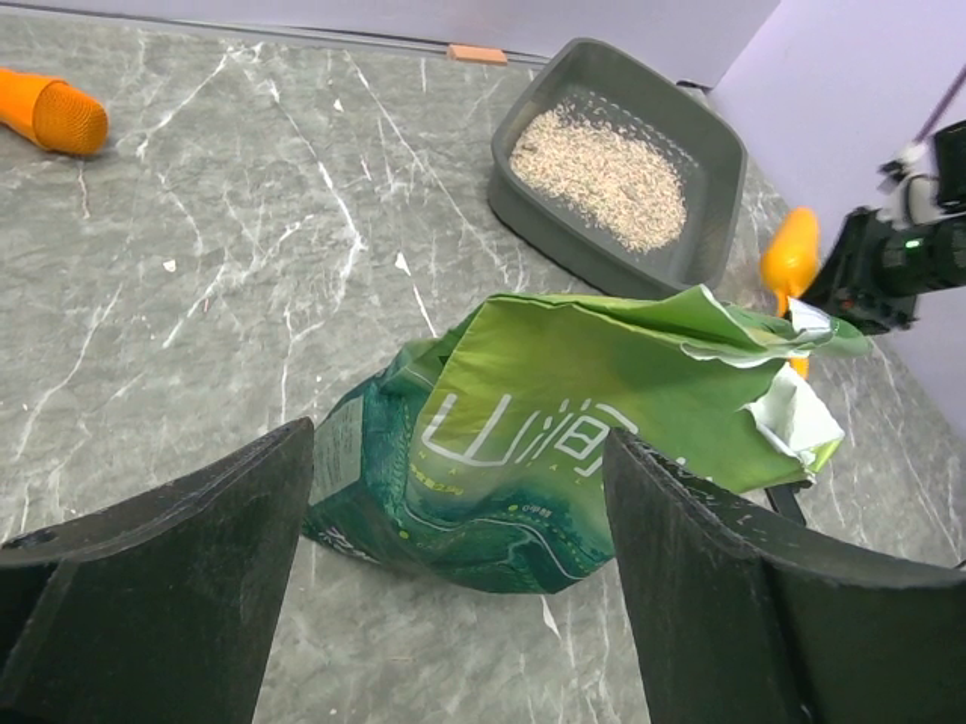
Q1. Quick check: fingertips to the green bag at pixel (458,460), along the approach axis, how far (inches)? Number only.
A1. 1.6

